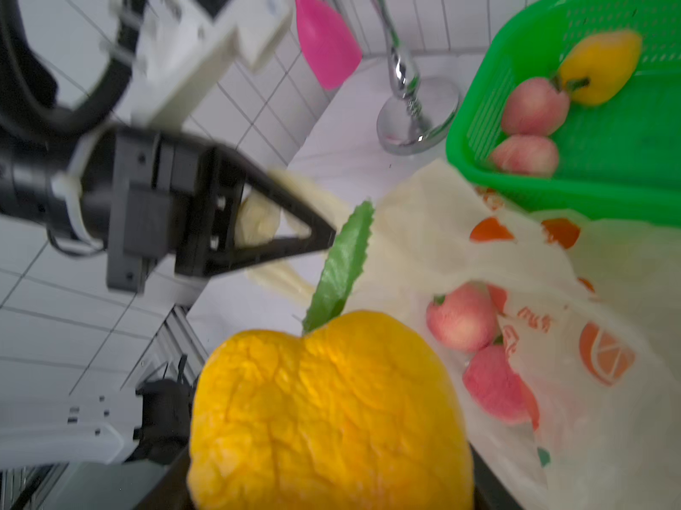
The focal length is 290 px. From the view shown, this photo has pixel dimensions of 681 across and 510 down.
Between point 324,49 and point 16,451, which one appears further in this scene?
point 324,49

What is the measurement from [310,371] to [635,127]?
1.586 ft

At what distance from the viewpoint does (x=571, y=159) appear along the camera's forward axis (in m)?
0.367

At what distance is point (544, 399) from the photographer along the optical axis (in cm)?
20.9

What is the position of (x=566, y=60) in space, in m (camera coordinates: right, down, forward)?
(0.274, -0.221, 0.356)

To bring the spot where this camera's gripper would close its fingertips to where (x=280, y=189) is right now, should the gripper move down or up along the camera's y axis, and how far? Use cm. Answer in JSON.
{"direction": "up", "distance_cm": 8.4}

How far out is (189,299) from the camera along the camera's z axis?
0.670 meters

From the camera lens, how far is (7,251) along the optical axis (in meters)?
0.432

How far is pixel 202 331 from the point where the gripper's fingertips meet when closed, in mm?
572

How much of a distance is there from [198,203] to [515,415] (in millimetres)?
302

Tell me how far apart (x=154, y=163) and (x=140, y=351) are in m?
0.698

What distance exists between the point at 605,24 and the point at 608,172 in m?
0.167

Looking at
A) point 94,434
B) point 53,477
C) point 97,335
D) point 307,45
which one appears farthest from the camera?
point 53,477

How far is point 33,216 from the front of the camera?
0.420 ft

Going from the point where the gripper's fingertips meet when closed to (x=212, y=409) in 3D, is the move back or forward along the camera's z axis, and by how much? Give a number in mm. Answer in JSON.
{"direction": "back", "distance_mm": 37}

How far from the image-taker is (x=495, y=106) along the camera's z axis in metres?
0.394

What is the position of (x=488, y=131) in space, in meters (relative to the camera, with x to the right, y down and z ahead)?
(0.199, -0.156, 0.392)

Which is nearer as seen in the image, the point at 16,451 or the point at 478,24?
the point at 16,451

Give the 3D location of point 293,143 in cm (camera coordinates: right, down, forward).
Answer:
(-11.9, -26.2, 71.4)

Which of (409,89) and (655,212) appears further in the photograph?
(409,89)

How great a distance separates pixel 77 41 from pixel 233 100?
0.799 feet

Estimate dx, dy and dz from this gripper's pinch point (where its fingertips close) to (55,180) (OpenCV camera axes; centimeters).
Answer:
(-11.8, -8.0, 2.1)

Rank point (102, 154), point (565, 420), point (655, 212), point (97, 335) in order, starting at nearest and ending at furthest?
point (102, 154), point (565, 420), point (655, 212), point (97, 335)

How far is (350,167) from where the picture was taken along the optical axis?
56.3cm

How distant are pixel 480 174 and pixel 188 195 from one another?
296 mm

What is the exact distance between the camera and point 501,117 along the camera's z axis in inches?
15.46

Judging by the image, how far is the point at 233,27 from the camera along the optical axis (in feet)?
0.398
